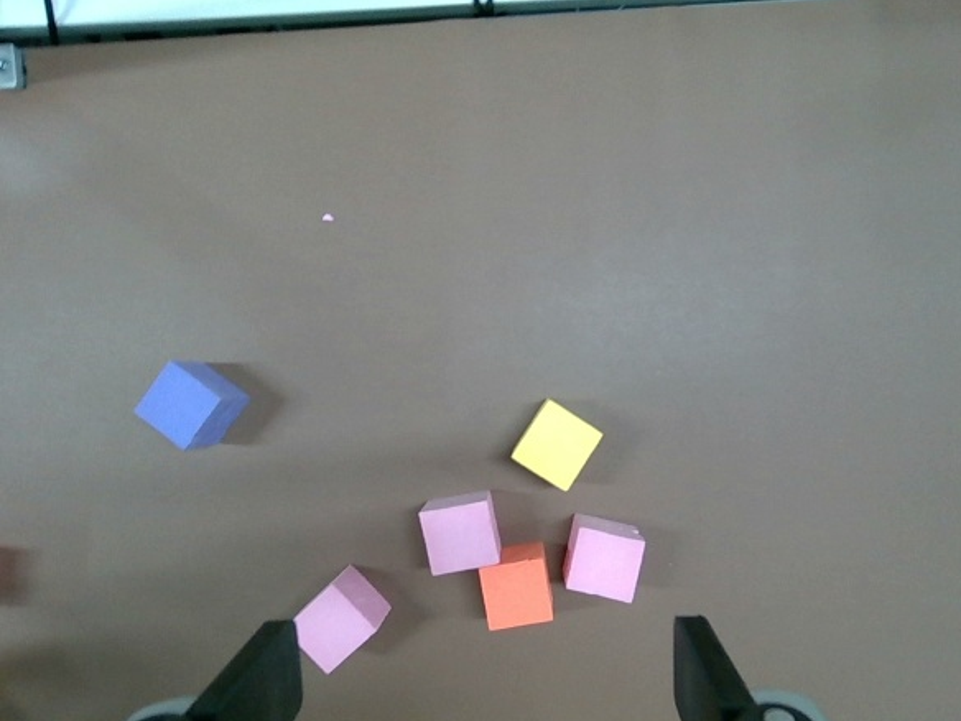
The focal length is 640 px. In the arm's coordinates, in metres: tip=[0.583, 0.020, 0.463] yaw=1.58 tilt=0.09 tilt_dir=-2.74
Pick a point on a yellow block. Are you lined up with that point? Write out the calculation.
Yellow block: at (557, 441)
Going straight down, the gripper lands at: (530, 446)
Gap right in the image ≈ 0.023 m
Gap up in the image ≈ 0.004 m
Image right, in the arm's axes = (cos(yaw), sin(yaw)) = (cos(1.58), sin(1.58)) = (-0.009, 1.000)
Image up, in the arm's axes = (-sin(yaw), cos(yaw)) = (-1.000, -0.009)
Move = gap right × image right + gap up × image up = 0.023 × (-0.009, 1.000) + 0.004 × (-1.000, -0.009) = (-0.004, 0.023) m
Target = tip + move = (0.583, 0.020) + (-0.004, 0.023) = (0.579, 0.043) m
Length of the move = √((-0.004)² + 0.023²) = 0.023 m
Lined up (within 0.02 m)? 0.023 ≥ 0.02, so no
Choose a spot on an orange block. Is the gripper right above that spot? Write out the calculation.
Orange block: at (517, 590)
Going straight down, the gripper lands at: (530, 446)
Gap right in the image ≈ -0.014 m
Gap up in the image ≈ -0.131 m
Image right, in the arm's axes = (cos(yaw), sin(yaw)) = (cos(1.58), sin(1.58)) = (-0.009, 1.000)
Image up, in the arm's axes = (-sin(yaw), cos(yaw)) = (-1.000, -0.009)
Move = gap right × image right + gap up × image up = -0.014 × (-0.009, 1.000) + (-0.131) × (-1.000, -0.009) = (0.131, -0.013) m
Target = tip + move = (0.583, 0.020) + (0.131, -0.013) = (0.714, 0.007) m
Length of the move = √(0.131² + (-0.013)²) = 0.132 m
Lined up (within 0.02 m)? 0.132 ≥ 0.02, so no
